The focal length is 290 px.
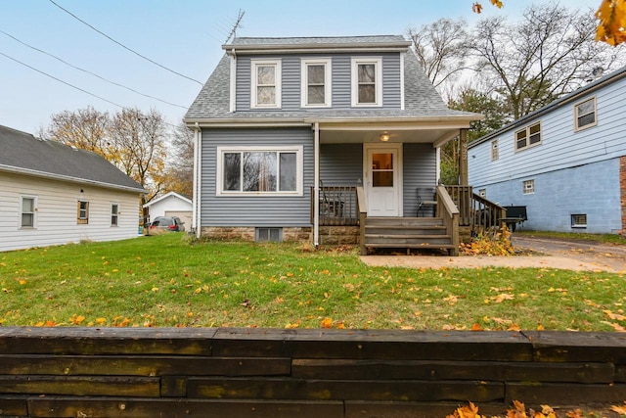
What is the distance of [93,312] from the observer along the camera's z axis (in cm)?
298

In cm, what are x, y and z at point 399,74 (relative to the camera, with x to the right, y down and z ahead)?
(262, -405, 889)

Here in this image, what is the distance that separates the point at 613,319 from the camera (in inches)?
106

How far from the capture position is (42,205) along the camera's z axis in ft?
36.0

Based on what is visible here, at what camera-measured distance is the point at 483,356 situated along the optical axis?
5.74 feet

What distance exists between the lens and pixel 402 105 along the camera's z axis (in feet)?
28.9

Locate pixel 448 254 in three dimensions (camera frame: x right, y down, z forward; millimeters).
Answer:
(2966, 985, 6441)

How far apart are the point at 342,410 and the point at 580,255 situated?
7.14 meters

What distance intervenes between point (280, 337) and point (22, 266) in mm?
6204

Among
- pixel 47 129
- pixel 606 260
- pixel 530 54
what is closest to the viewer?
pixel 606 260

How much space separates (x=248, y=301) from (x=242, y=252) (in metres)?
3.47

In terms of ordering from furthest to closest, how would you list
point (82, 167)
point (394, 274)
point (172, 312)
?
point (82, 167)
point (394, 274)
point (172, 312)

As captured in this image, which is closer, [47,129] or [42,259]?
[42,259]

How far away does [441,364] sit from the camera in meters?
1.75

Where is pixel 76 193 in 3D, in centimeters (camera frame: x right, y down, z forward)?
(-1011, -67, 1259)

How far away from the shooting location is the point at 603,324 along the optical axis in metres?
2.59

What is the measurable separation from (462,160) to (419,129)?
1315 mm

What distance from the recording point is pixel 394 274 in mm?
4348

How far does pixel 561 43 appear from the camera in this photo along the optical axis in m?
18.8

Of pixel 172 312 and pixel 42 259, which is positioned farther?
pixel 42 259

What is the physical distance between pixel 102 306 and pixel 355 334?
2.83m

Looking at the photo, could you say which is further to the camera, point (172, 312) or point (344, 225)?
point (344, 225)

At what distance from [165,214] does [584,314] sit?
2970 cm
